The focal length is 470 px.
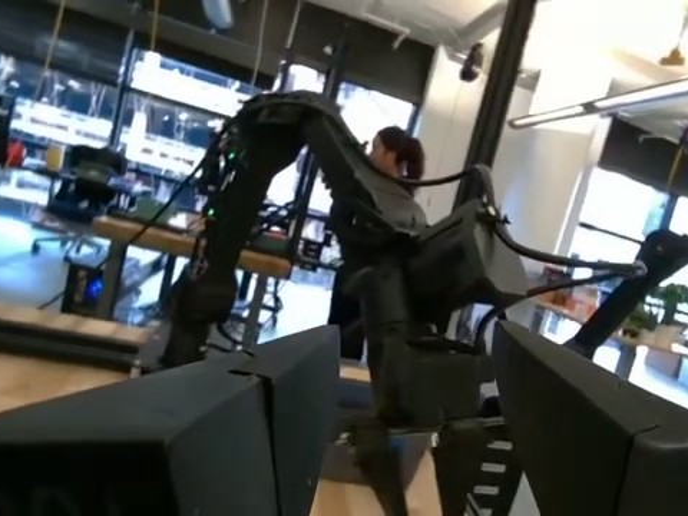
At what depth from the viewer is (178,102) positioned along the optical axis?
3.973 meters

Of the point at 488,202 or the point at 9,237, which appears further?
the point at 9,237

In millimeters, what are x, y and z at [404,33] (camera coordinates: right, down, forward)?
(588, -2144, 4411)

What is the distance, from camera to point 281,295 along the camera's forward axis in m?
3.569

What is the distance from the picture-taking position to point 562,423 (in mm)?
70

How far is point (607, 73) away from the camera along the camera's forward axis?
385.4cm

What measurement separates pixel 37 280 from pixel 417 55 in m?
3.774

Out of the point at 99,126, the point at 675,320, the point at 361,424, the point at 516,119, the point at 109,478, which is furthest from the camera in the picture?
the point at 516,119

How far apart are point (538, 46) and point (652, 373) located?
10.543ft

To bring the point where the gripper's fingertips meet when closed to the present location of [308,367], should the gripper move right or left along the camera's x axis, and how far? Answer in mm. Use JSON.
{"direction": "left", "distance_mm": 23}

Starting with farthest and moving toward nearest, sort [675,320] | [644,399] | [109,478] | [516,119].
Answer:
[516,119]
[675,320]
[644,399]
[109,478]

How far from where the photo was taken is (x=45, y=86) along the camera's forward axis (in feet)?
12.259

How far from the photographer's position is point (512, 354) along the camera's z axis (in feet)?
0.292

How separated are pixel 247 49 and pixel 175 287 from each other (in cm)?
397.4

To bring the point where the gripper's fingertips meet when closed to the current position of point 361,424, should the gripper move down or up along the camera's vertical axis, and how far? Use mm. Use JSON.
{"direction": "down", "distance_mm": 95}

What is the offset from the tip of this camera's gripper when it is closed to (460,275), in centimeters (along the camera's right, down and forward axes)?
(6.2, -0.8, 20.2)

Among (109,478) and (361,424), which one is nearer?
(109,478)

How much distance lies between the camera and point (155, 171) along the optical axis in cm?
393.6

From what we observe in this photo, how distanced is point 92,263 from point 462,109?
11.238 ft

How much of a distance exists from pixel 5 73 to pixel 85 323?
3.903 meters

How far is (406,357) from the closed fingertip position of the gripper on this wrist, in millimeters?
220

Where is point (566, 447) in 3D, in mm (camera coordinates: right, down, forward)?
(35, 29, 69)

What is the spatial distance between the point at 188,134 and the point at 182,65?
0.576 m

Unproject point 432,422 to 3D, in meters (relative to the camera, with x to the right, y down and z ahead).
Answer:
(0.061, 0.114, 0.317)

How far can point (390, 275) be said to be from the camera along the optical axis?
358 millimetres

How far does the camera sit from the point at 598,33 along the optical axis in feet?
11.244

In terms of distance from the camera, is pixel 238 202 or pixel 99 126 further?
pixel 99 126
